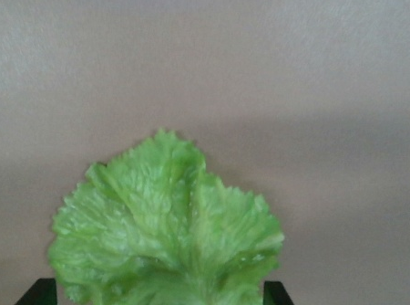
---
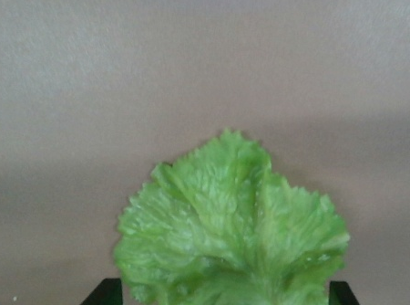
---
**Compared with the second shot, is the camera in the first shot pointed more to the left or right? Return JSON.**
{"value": "right"}

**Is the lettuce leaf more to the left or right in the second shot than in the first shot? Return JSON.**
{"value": "right"}

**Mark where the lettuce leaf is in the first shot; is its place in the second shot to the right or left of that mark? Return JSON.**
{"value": "right"}

